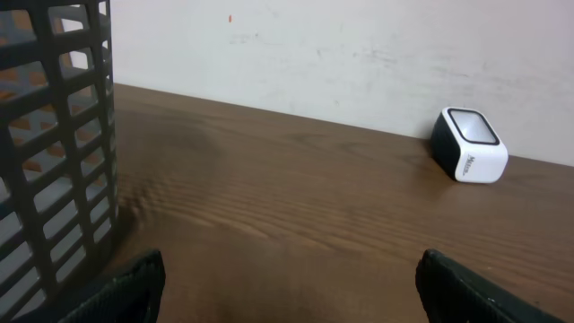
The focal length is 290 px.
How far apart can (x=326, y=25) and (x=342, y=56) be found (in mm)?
63

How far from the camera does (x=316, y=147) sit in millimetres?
512

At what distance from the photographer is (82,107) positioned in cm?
17.9

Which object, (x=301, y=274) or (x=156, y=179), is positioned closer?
(x=301, y=274)

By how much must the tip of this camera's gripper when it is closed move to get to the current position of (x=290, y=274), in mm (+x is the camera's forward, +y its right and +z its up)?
(190, 2, -77)

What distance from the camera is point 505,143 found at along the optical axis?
0.593 meters

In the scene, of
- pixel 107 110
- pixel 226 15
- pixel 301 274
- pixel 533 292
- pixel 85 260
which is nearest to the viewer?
pixel 107 110

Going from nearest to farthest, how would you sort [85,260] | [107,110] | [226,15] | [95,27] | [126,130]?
[95,27]
[107,110]
[85,260]
[126,130]
[226,15]

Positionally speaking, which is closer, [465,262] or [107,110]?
[107,110]

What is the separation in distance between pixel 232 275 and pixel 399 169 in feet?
1.103

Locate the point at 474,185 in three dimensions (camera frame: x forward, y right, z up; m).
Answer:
(0.480, 0.308, -0.039)

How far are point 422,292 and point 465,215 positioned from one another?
1.231ft

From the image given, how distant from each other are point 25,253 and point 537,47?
0.718 meters

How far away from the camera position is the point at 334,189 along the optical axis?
0.415m

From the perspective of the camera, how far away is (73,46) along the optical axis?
0.156 metres

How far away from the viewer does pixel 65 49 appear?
0.494ft

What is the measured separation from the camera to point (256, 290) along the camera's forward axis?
26.6cm

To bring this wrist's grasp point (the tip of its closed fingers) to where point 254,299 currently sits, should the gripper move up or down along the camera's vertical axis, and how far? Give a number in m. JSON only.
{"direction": "down", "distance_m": 0.088}

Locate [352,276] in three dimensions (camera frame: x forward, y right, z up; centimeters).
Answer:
(29.4, 6.4, -11.6)

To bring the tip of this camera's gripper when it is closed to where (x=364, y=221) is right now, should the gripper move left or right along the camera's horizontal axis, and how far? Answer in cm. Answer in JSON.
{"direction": "right", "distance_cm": 9.6}

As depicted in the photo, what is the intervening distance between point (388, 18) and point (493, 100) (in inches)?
10.15

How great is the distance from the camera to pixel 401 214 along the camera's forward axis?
387 millimetres

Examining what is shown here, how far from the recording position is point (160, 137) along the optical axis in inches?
18.42

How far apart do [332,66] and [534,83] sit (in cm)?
37.1

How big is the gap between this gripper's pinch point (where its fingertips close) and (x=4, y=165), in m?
0.142

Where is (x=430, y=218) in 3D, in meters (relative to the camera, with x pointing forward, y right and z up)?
(0.390, 0.189, -0.076)

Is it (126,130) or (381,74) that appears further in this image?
(381,74)
